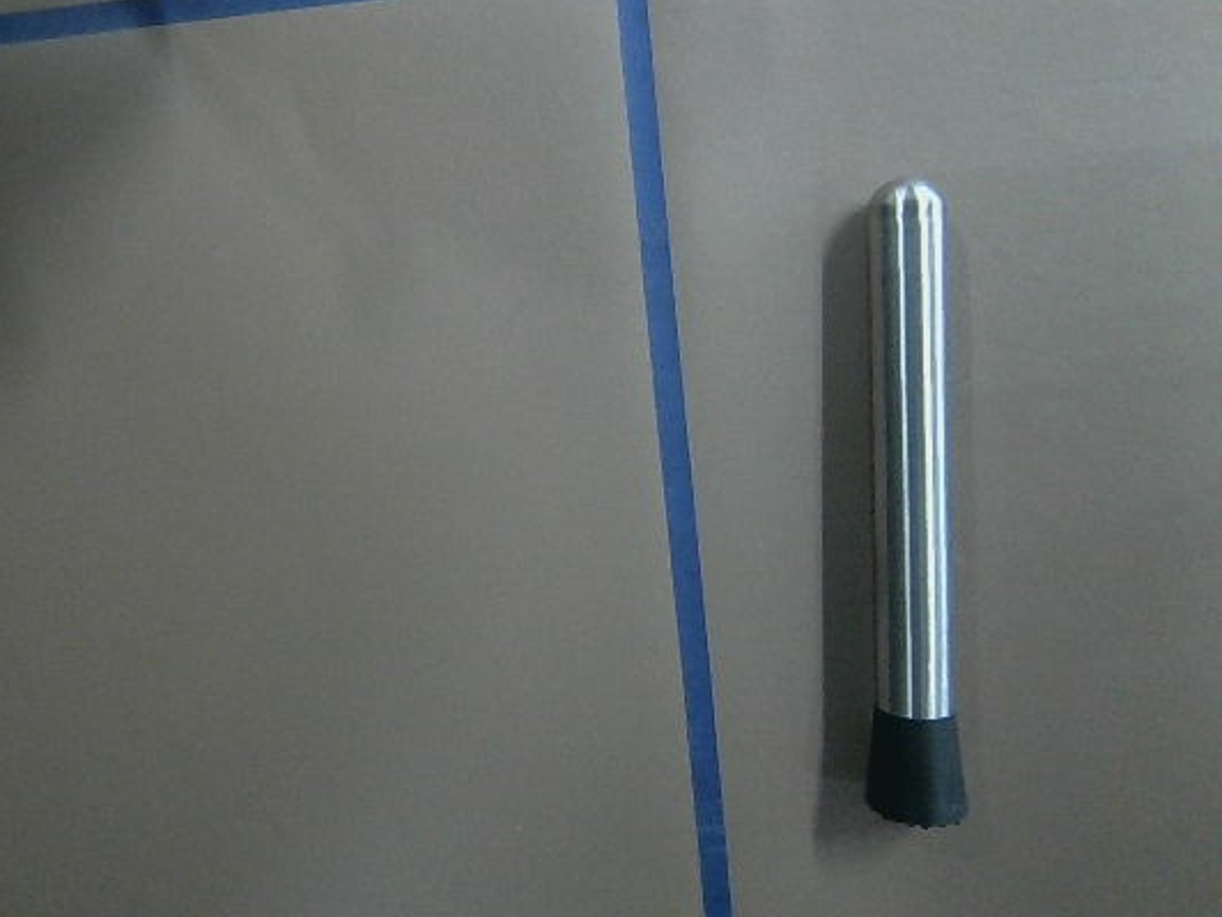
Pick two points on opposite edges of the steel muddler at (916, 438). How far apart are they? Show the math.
True size ≈ 20.7 cm
Opposite edges: (916, 182), (916, 826)
Size in pixels = 826 − 182 = 644 px
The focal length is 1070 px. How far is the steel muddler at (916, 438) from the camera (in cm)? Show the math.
Depth = focal length × true size / size in pixels = 1070 × 20.7 / 644 = 34.4 cm
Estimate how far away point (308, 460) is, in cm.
36.5
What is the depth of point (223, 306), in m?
0.361
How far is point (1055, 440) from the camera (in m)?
0.360
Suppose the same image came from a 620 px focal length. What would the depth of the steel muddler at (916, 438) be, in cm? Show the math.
Depth = focal length × true size / size in pixels = 620 × 20.7 / 644 = 19.9 cm
